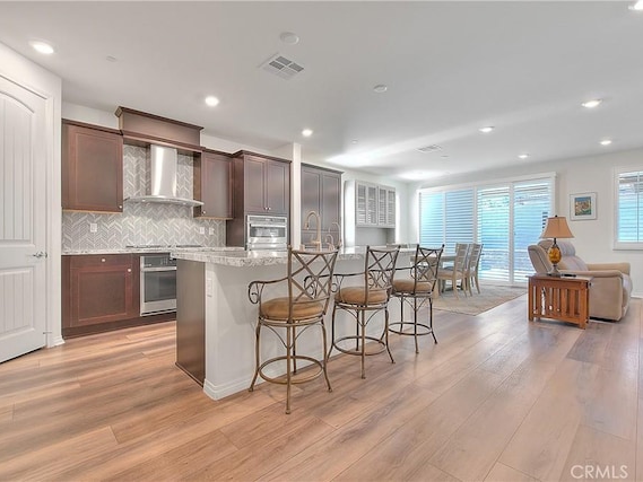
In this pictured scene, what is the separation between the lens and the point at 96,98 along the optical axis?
3574 millimetres

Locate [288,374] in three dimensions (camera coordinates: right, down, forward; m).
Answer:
(-0.19, 0.79, 1.85)

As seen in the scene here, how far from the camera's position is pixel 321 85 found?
10.7ft

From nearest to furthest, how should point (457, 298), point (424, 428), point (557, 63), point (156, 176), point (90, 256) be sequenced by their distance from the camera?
point (424, 428)
point (557, 63)
point (90, 256)
point (156, 176)
point (457, 298)

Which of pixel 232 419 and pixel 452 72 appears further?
pixel 452 72

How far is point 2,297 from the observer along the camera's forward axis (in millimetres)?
2690

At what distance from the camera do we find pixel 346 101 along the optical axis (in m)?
3.64

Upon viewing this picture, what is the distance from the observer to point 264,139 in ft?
16.7

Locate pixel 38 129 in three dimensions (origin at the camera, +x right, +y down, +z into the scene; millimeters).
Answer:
(-2693, -1067, 3003)

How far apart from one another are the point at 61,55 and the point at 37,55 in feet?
0.75

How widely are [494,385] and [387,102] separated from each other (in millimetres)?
3068

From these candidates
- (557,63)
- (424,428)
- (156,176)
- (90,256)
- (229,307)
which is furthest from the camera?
(156,176)

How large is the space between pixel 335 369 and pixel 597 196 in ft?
21.2

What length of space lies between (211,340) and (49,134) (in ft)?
9.07

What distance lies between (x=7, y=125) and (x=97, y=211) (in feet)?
3.77

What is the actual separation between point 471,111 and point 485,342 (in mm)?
2768

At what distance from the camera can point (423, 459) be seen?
4.76ft

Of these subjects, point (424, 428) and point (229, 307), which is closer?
point (424, 428)

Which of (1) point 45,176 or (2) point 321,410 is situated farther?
(1) point 45,176

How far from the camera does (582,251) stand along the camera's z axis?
241 inches

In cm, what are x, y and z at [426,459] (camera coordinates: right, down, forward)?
(49, 102, 145)

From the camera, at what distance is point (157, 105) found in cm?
376

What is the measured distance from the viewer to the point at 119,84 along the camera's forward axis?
127 inches
